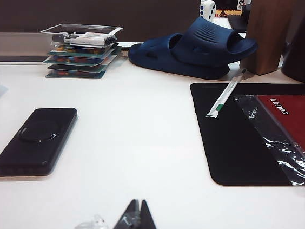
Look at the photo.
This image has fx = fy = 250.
[request] What's the horizontal offset of the power bank at pixel (36, 141) from the tool tip in this view (cm)?
[reply] Left: 16.3 centimeters
[request] How far is the power bank at pixel (36, 141) in front of your fingers, counting only the direction they point (cm)?
[reply] About 19.7 centimeters
